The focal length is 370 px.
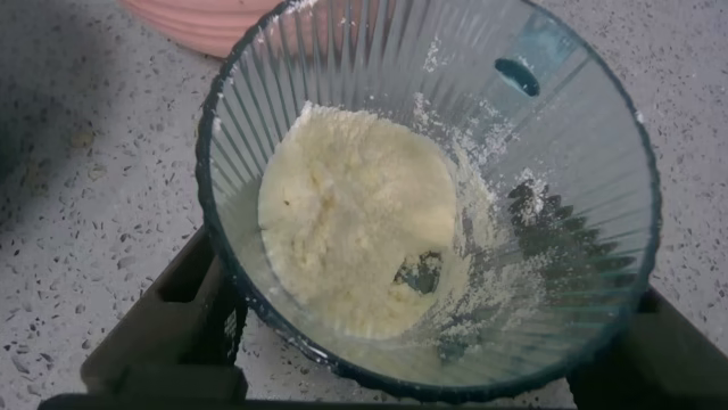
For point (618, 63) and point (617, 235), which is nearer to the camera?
point (617, 235)

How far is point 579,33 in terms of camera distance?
0.757 ft

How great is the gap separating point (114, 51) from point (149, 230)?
100 mm

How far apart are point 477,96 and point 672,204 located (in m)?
0.160

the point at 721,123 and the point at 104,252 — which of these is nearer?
the point at 104,252

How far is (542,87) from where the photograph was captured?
10.1 centimetres

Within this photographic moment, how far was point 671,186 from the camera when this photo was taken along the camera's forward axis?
200mm

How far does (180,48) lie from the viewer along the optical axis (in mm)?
193

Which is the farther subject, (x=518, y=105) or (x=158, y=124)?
(x=158, y=124)

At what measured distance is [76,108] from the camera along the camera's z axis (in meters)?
0.176

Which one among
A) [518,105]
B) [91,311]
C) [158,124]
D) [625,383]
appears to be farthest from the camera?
[158,124]

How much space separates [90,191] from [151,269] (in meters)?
0.047

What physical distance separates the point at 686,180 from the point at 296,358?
0.226m

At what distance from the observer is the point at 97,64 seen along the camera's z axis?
0.185 metres

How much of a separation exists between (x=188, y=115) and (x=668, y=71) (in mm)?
284

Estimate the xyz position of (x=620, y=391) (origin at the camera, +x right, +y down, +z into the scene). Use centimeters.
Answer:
(5.2, 3.7, 7.3)

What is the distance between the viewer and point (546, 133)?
0.103 meters

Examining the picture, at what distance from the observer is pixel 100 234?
158 millimetres

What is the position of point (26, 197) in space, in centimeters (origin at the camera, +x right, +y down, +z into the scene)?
(-14.7, -0.5, 16.0)

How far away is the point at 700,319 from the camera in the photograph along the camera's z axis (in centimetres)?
17.7

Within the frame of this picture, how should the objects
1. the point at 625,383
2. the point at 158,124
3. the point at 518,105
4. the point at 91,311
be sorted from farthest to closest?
the point at 158,124, the point at 91,311, the point at 518,105, the point at 625,383

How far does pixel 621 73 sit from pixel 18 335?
13.04 inches

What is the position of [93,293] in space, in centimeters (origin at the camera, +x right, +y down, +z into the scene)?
(-11.0, 3.5, 15.1)
